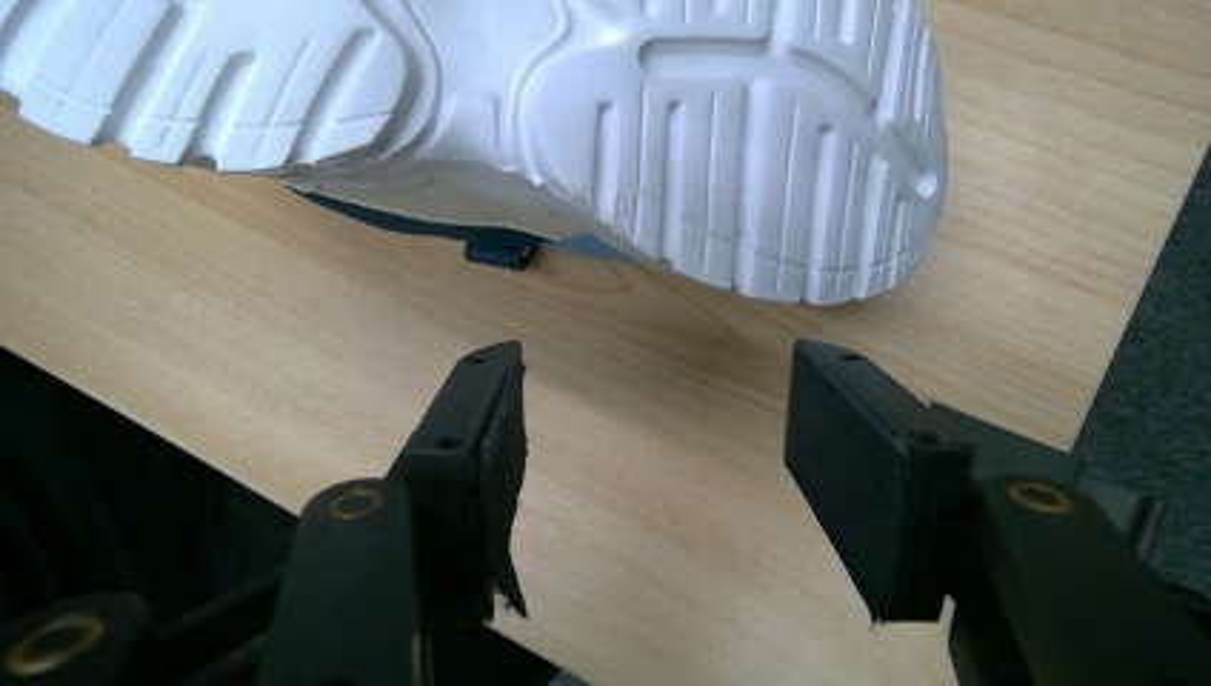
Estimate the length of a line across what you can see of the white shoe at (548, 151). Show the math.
Real size: about 18.4 cm
Edges: (129, 151), (943, 151)
Apparent size = 943 - 129 = 814 px
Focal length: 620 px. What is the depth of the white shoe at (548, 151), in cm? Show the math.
Depth = focal length * real size / apparent size = 620 * 18.4 / 814 = 14.0 cm
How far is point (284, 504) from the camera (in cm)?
21.5
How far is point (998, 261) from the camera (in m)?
0.190
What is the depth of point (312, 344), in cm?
21.9
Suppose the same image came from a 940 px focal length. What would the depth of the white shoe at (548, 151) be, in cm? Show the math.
Depth = focal length * real size / apparent size = 940 * 18.4 / 814 = 21.2 cm
